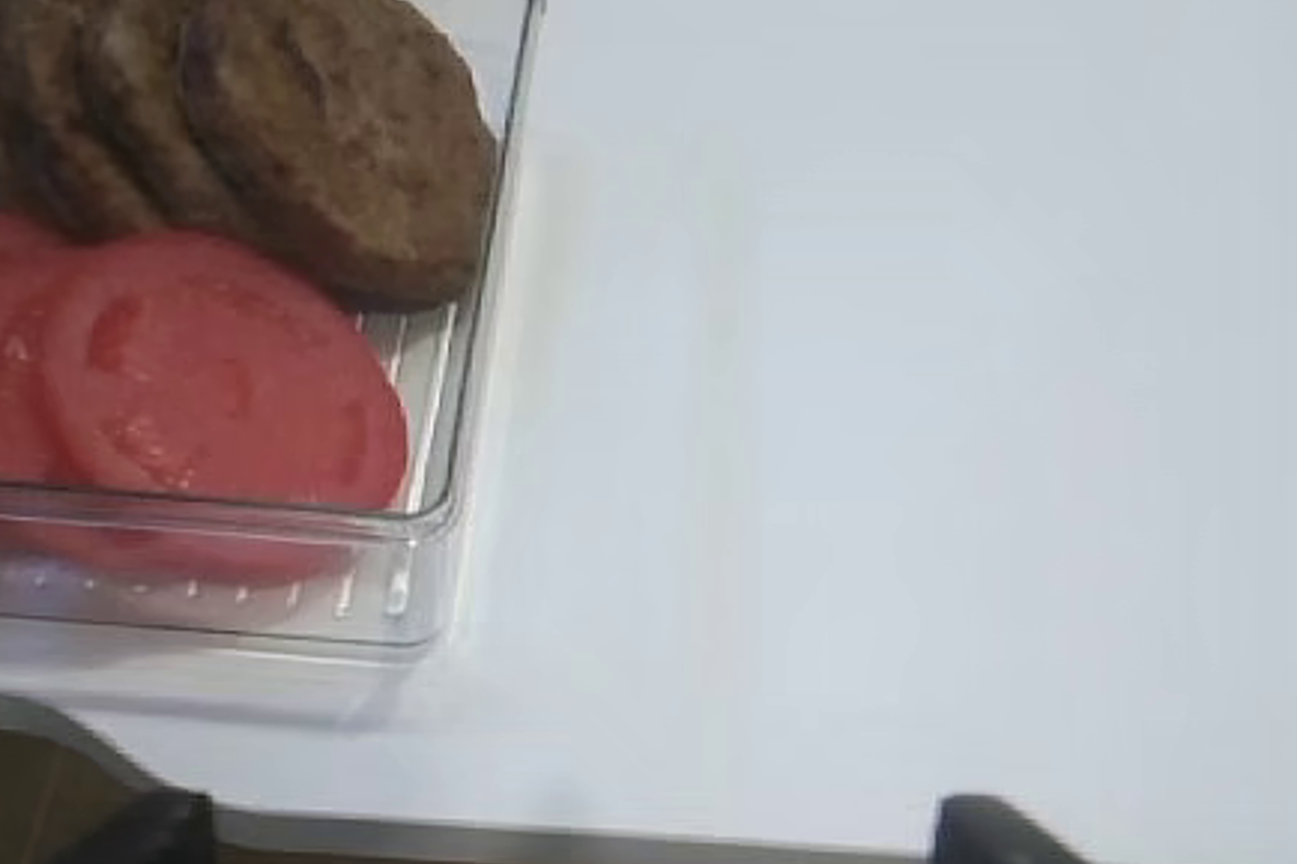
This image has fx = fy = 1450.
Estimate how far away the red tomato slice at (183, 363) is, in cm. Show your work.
Physical span: about 7.8 cm
Edges: (41, 351), (390, 382)
Span in pixels = sqrt((390 - 41)^2 + (382 - 351)^2) = 350 px
Depth = focal length * physical span / span in pixels = 1450 * 7.8 / 350 = 32.3 cm
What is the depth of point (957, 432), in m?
0.35
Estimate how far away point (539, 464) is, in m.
0.35
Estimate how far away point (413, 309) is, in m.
0.37
